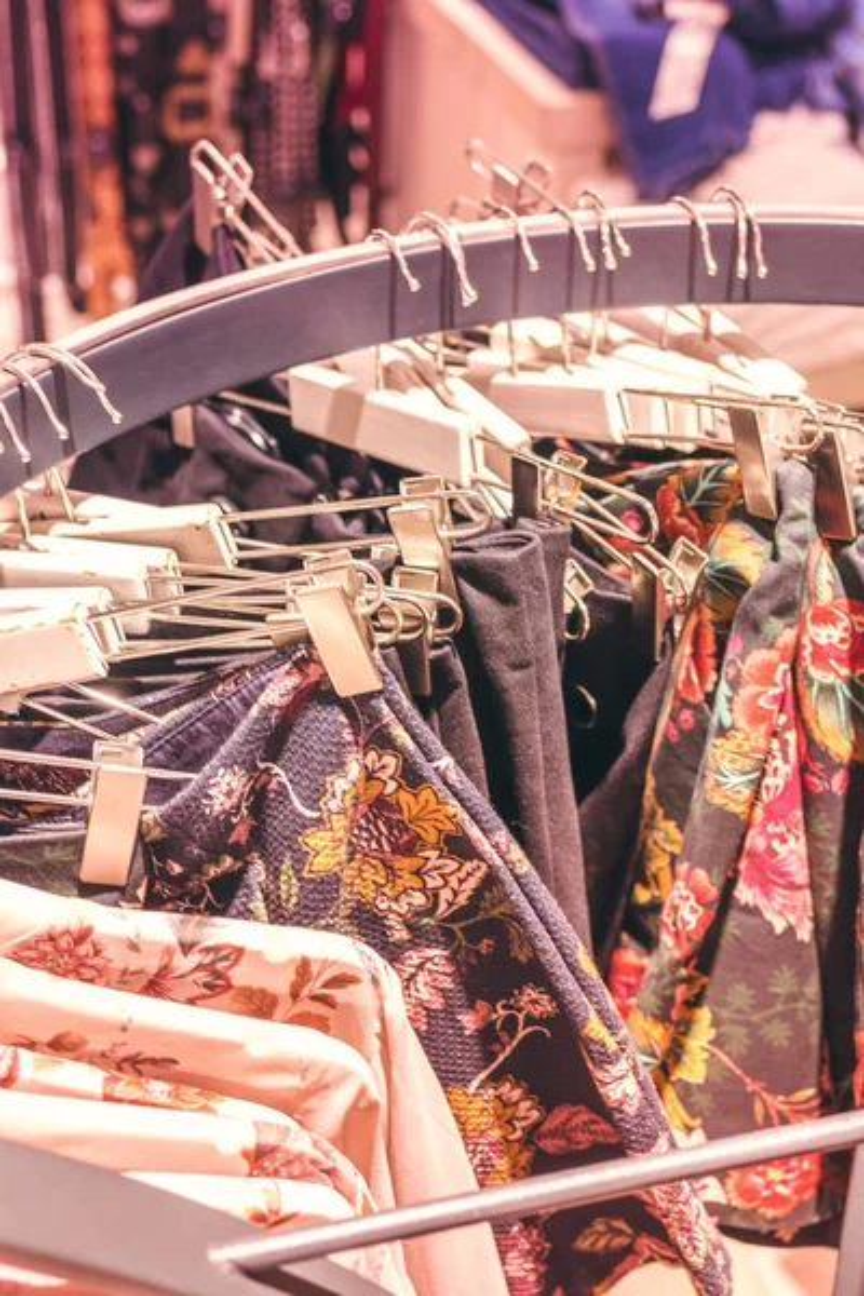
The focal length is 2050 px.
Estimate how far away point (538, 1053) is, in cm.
90.4
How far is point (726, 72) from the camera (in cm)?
180.4
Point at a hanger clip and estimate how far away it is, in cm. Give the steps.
Location: (113, 813)
Edge pixels: (104, 884), (124, 739)
Size in pixels = √((124 - 104)² + (884 - 739)²) = 146 px
Physical size ≈ 6.0 cm
Depth = focal length × physical size / size in pixels = 2050 × 6.0 / 146 = 84.2 cm
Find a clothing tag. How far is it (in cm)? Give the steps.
Location: (683, 70)
Edge pixels: (662, 119), (700, 22)
Size in pixels = √((700 - 662)² + (119 - 22)²) = 104 px
Physical size ≈ 9.3 cm
Depth = focal length × physical size / size in pixels = 2050 × 9.3 / 104 = 183.3 cm
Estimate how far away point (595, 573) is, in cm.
98.7
